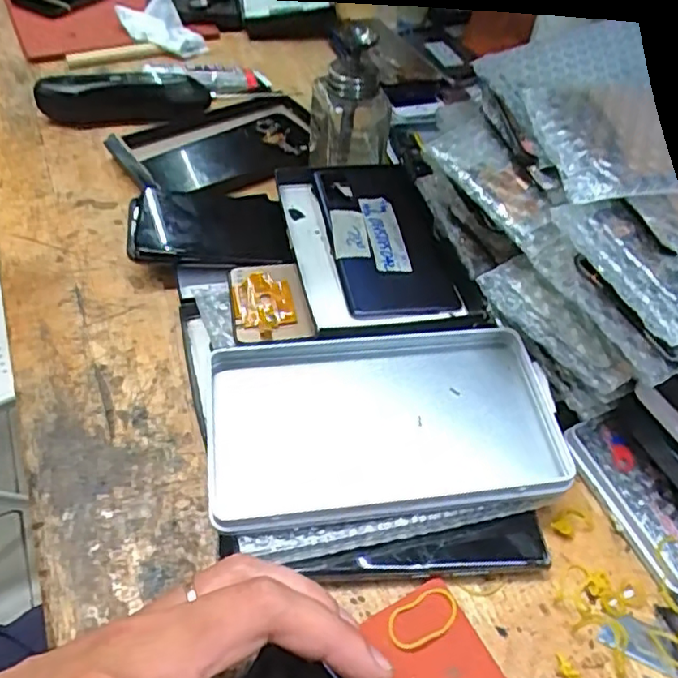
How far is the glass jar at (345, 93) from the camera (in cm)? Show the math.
Edges: (355, 20), (349, 165)
Actual size: about 11.0 cm
Apparent size = sqrt((355 - 349)^2 + (165 - 20)^2) = 145 px
Focal length: about 620 px
Distance = focal length * actual size / apparent size = 620 * 11.0 / 145 = 47.0 cm
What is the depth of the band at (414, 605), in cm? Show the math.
Edges: (389, 638), (456, 600)
Actual size: about 3.6 cm
Apparent size = sqrt((456 - 389)^2 + (638 - 600)^2) = 77 px
Distance = focal length * actual size / apparent size = 620 * 3.6 / 77 = 29.0 cm
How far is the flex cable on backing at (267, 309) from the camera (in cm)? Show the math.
Edges: (230, 304), (308, 304)
Actual size: about 4.8 cm
Apparent size = 308 - 230 = 78 px
Distance = focal length * actual size / apparent size = 620 * 4.8 / 78 = 38.2 cm
